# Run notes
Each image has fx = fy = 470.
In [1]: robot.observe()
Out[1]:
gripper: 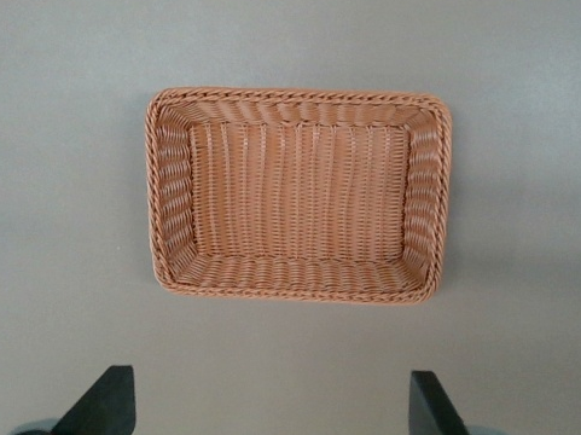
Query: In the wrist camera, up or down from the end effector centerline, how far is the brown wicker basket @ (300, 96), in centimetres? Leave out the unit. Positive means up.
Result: 16.6
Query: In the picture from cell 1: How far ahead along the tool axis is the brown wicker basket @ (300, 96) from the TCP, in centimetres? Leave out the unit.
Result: 36.9
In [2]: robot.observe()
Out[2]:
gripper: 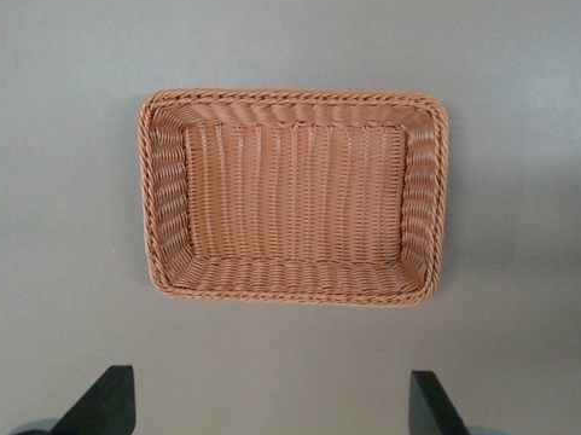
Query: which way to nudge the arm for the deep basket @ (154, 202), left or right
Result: left
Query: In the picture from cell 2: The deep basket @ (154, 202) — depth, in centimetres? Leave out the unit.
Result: 54.6
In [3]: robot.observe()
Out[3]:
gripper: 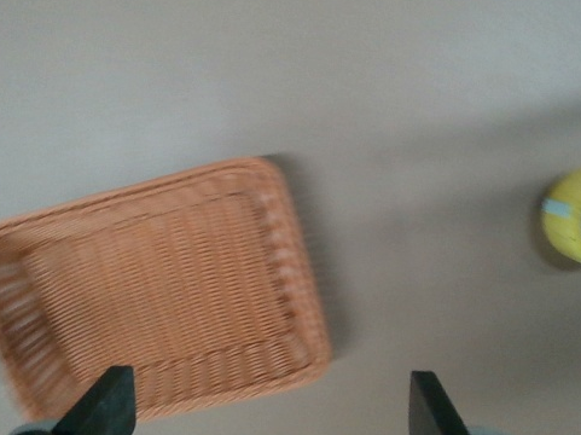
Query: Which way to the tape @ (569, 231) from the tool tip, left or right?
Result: right
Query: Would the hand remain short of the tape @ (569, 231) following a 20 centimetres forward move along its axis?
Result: Yes
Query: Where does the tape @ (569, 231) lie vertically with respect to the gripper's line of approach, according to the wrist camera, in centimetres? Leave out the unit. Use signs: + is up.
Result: 2.3
